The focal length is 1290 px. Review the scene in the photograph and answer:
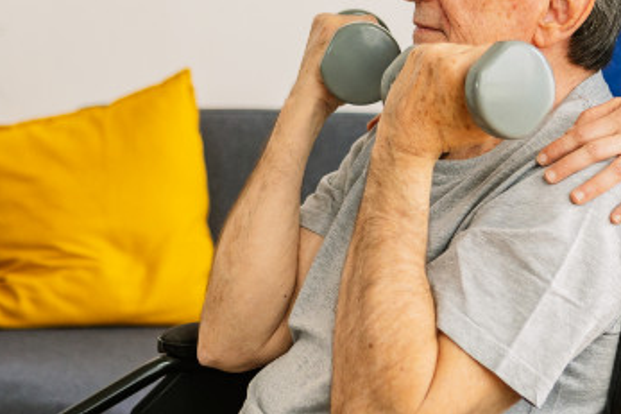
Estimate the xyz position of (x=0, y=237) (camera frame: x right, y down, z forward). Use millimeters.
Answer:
(-663, 64, 2843)

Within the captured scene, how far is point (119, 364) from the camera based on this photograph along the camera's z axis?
2.53 metres

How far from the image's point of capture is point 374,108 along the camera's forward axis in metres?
3.11

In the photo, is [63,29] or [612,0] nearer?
[612,0]

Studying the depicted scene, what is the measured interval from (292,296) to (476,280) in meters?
0.39

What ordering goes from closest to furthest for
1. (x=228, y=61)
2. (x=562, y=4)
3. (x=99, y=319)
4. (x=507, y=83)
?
(x=507, y=83) < (x=562, y=4) < (x=99, y=319) < (x=228, y=61)

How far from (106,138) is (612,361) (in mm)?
1800

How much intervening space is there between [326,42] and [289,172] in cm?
16

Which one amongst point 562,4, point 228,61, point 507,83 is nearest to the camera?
point 507,83

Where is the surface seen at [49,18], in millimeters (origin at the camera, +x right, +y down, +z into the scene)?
(-713, -515, 3585)

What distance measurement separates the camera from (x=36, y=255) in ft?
9.22

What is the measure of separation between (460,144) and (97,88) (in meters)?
2.46

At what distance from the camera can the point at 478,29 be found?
4.47ft

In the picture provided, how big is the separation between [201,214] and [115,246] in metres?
0.20

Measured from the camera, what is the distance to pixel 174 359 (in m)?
1.61

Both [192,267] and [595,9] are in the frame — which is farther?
[192,267]

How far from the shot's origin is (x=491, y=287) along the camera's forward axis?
1.19 m

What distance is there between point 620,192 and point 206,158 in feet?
6.10

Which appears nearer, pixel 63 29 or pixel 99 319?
pixel 99 319

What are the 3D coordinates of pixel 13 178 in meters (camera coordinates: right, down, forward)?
(-0.64, -0.06, 2.84)

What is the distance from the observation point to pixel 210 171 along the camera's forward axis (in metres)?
2.97

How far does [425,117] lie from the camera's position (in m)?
1.20

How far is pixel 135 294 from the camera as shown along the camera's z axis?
2.79 m
